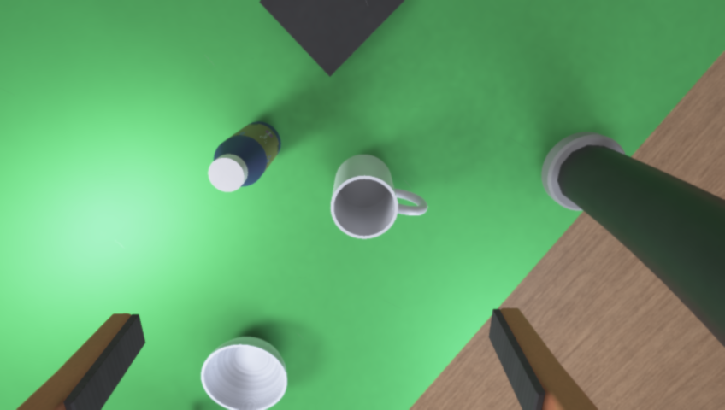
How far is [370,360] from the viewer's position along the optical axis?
0.592 metres

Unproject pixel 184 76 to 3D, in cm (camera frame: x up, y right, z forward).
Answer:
(13.9, -19.2, 45.7)

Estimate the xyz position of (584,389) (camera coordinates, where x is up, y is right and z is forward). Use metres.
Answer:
(-0.767, 0.924, 1.764)

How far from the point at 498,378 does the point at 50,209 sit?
1700 millimetres

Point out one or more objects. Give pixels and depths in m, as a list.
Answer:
- mug (368, 198): 0.504 m
- bottle (244, 156): 0.375 m
- bowl (244, 374): 0.591 m

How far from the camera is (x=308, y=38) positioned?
0.405 meters

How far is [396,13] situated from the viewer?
437 mm

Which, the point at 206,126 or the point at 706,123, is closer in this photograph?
the point at 206,126

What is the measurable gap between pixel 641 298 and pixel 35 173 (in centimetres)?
186.8

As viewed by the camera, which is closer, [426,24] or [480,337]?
[426,24]

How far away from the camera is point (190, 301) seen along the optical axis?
1.825 feet

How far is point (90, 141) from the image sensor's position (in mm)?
481

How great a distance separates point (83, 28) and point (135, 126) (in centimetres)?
10.8

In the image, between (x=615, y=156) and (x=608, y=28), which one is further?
(x=608, y=28)

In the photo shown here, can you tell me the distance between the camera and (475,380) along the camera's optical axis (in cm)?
174.4

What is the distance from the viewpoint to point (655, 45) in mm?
450

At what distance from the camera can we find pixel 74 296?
0.552m

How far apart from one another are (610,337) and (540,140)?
154.1cm
